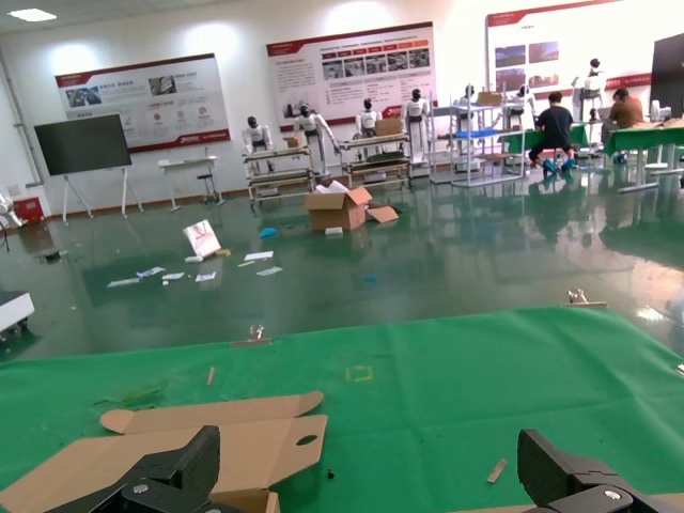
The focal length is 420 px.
- which nearer the spot at pixel (11,355) or the spot at pixel (410,231): the spot at pixel (11,355)
- the spot at pixel (11,355)–the spot at pixel (580,138) distance: 6.98 m
- the spot at pixel (338,479) / the spot at pixel (327,286) distance: 2.93 m
- the spot at pixel (654,32) depth from viewpoint: 5.51 m
- depth of the spot at pixel (580,138): 6.06 m
- depth of the spot at pixel (269,49): 5.85 m
- the spot at pixel (338,479) vs the spot at pixel (327,286) closest: the spot at pixel (338,479)
- direct distance the spot at pixel (654,32)–the spot at pixel (269,49): 5.18 m
